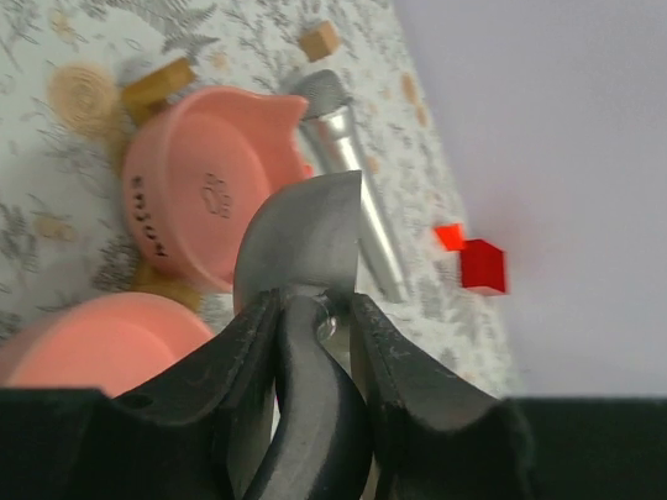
> Range to the surface at (243, 393)?
(A) 1.6 inches
(B) 13.5 inches
(C) 6.7 inches
(D) 3.3 inches
D
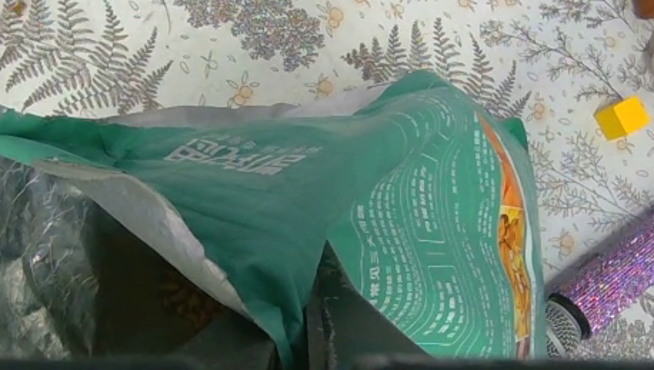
> Range to the surface at (586, 263)?
(A) 28.1 inches
(B) 41.6 inches
(C) 18.9 inches
(D) 12.8 inches
C
